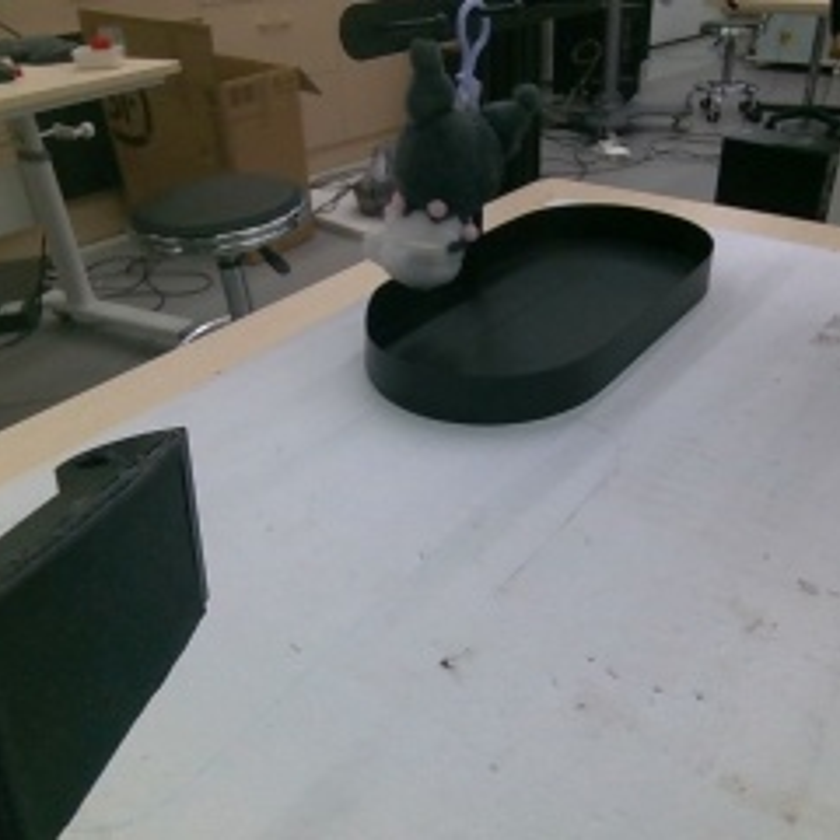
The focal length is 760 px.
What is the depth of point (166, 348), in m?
1.869
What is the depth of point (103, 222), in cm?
244.4
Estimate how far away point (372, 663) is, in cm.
27.6
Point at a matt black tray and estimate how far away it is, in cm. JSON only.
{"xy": [505, 344], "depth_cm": 47.3}
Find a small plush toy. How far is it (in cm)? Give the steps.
Location: (463, 138)
Edge pixels: (389, 269), (472, 83)
Span in the image = √((472 − 389)² + (269 − 83)²) = 204 px
Physical span ≈ 11.6 cm
Distance = focal length × physical span / span in the image = 760 × 11.6 / 204 = 43.2 cm
